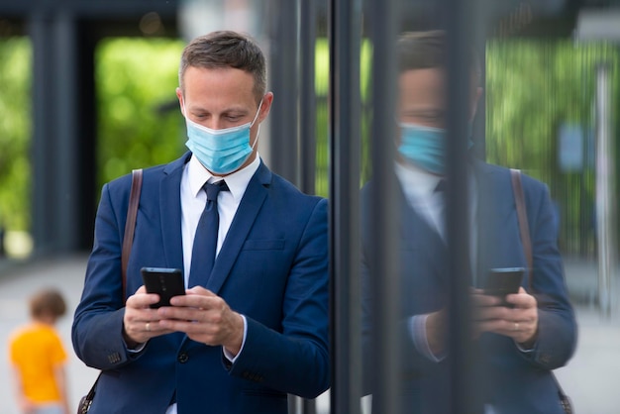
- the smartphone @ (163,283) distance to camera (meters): 2.58
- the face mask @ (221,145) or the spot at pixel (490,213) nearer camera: spot at pixel (490,213)
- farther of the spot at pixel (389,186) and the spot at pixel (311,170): spot at pixel (311,170)
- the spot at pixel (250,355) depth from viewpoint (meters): 2.66
